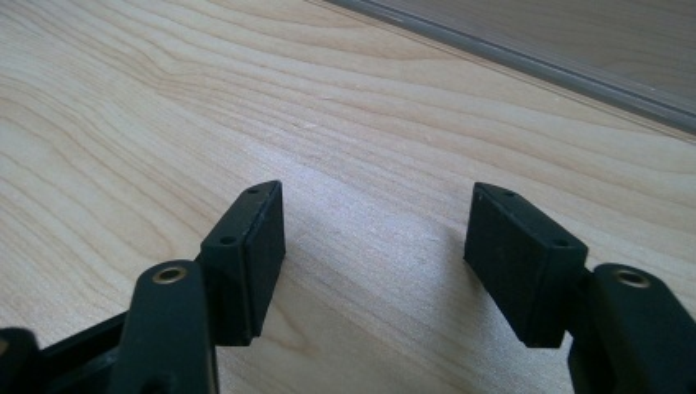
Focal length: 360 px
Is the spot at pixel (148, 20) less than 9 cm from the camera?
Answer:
No
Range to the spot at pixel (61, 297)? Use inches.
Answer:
Estimated at 4 in.
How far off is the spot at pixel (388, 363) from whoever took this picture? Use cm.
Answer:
The camera is 9 cm from the spot at pixel (388, 363).
